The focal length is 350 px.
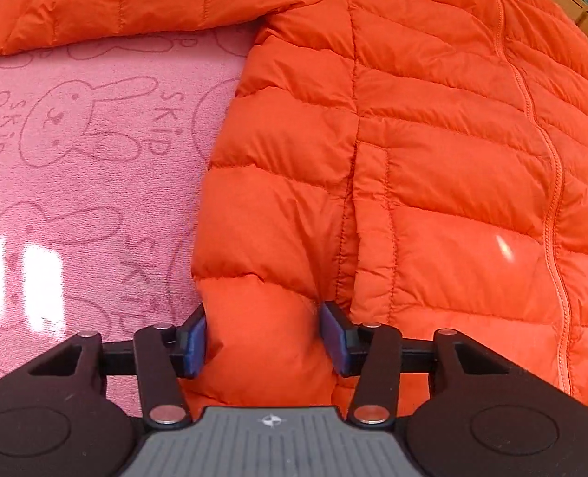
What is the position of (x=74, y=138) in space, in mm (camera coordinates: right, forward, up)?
(-146, 191, 66)

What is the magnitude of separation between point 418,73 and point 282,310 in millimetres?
195

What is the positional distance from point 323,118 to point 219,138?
60 mm

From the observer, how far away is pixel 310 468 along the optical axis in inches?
1.93

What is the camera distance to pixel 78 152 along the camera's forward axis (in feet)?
0.62

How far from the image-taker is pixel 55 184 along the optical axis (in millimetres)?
177

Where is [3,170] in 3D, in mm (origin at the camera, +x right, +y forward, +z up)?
(-199, 173, 46)

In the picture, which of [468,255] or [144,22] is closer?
[468,255]

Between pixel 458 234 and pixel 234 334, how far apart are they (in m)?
0.13

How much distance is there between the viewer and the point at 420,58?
0.736 feet

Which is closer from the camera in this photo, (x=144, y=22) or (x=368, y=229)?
(x=368, y=229)

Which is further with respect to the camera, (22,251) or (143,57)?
(143,57)

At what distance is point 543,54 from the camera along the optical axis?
0.26 metres

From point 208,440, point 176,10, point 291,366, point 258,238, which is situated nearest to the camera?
point 208,440

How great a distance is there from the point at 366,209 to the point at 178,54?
18.4 cm

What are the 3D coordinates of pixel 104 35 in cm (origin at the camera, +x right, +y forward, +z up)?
(-14.8, 20.9, 16.1)

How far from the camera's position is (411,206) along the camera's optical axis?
18.3 cm

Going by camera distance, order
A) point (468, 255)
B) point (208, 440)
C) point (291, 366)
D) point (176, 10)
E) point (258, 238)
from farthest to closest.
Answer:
1. point (176, 10)
2. point (468, 255)
3. point (258, 238)
4. point (291, 366)
5. point (208, 440)

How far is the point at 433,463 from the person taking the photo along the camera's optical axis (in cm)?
4.6

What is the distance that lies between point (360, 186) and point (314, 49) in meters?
0.11

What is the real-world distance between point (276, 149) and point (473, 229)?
12.1 cm

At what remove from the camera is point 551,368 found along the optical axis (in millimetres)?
161

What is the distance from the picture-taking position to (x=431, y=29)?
0.775ft
